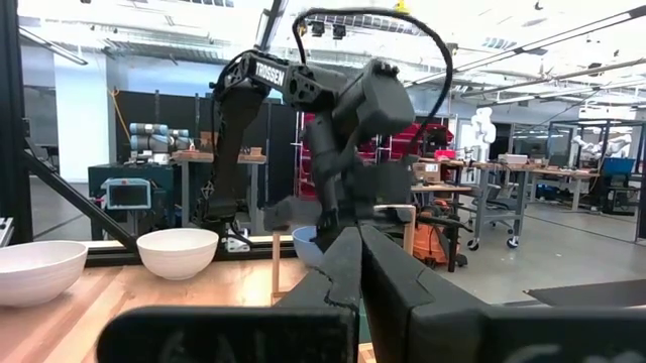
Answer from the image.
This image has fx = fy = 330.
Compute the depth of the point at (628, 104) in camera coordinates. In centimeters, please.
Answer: 539.2 cm
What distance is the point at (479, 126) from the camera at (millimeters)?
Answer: 3485 mm
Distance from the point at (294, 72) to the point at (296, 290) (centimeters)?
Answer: 37.5 cm
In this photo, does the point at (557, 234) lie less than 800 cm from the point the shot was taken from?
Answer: Yep
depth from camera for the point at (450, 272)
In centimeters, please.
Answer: 291.5 cm
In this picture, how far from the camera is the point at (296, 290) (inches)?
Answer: 2.5 in
